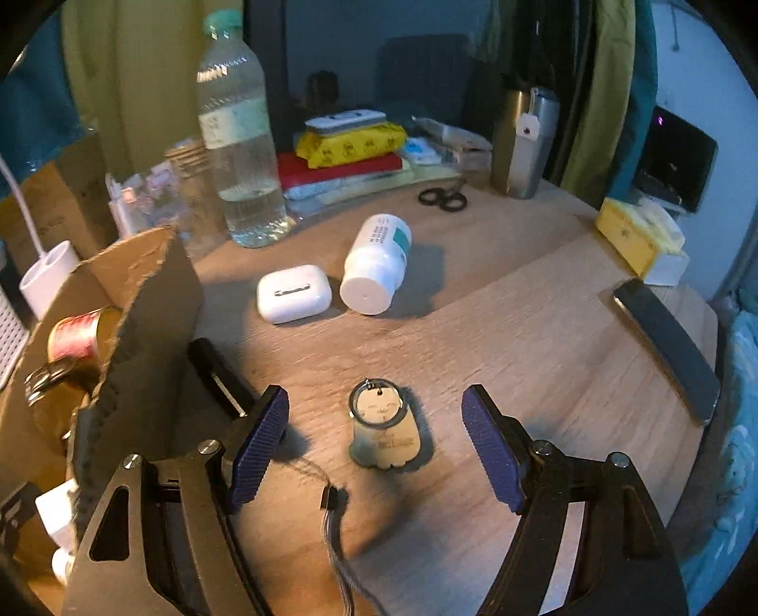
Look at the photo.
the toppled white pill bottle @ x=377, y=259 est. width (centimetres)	4.0
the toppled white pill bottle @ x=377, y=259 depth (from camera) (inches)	7.3
